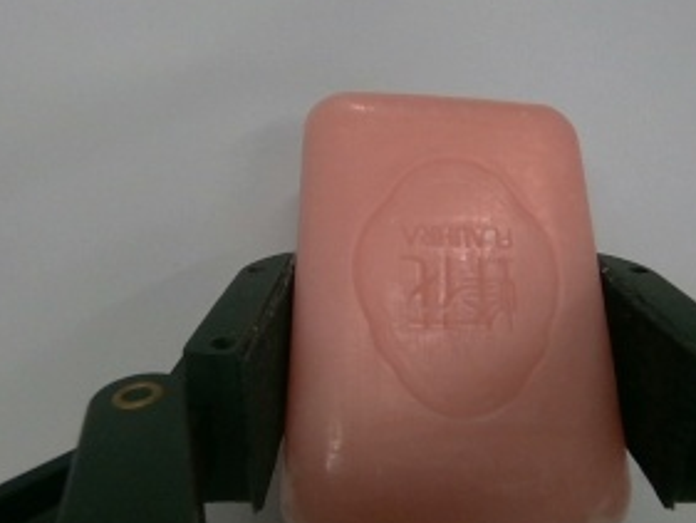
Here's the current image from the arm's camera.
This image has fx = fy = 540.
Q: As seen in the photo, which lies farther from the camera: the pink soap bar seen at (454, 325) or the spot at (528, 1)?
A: Depth comparison of the pink soap bar seen at (454, 325) and the spot at (528, 1): the farther is the spot at (528, 1).
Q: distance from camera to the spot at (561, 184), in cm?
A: Looking through the camera, the spot at (561, 184) is about 8.7 cm away.
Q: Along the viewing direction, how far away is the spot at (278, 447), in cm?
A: In this image, the depth of the spot at (278, 447) is roughly 8.1 cm.
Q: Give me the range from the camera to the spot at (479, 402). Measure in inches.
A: Relative to the camera, the spot at (479, 402) sits at a depth of 3.0 in.
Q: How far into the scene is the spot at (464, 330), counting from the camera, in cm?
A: The camera is separated from the spot at (464, 330) by 7.8 cm.
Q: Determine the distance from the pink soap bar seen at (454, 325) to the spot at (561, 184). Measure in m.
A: The actual distance between the pink soap bar seen at (454, 325) and the spot at (561, 184) is close to 0.031 m.
